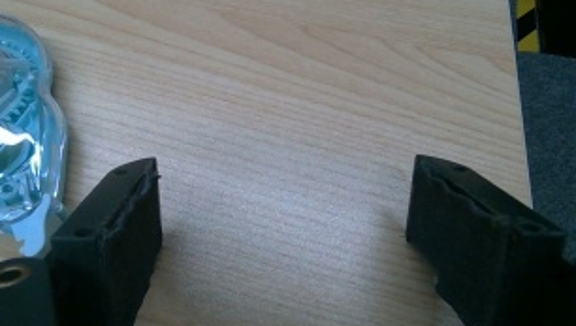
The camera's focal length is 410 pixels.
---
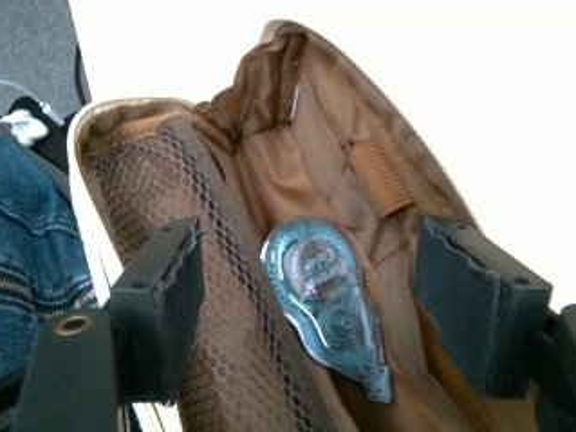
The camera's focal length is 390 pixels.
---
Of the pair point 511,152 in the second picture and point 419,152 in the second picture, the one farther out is point 511,152 in the second picture.
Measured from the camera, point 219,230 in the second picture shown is 6.0 in away.
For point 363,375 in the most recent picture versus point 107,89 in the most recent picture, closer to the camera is point 363,375 in the most recent picture.
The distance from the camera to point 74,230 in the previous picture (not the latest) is 2.4 in.
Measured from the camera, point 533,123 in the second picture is 8.4 in away.
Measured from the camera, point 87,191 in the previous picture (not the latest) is 4.3 in away.
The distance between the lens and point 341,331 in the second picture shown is 6.9 in.
